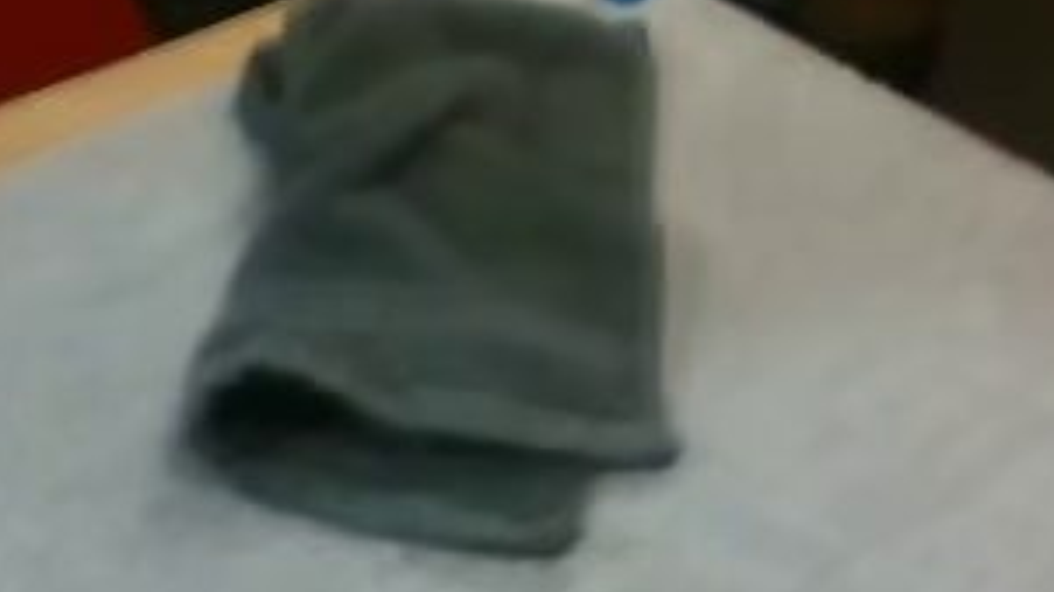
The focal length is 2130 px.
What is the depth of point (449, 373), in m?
0.634
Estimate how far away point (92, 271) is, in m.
0.688
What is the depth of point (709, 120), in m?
0.788
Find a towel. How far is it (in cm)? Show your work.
Location: (432, 352)
Opposite edges: (252, 240), (661, 298)
Apparent size = sqrt((661 - 252)^2 + (298 - 240)^2) = 413 px
Real size ≈ 13.2 cm
Distance from the camera = focal length * real size / apparent size = 2130 * 13.2 / 413 = 68.1 cm
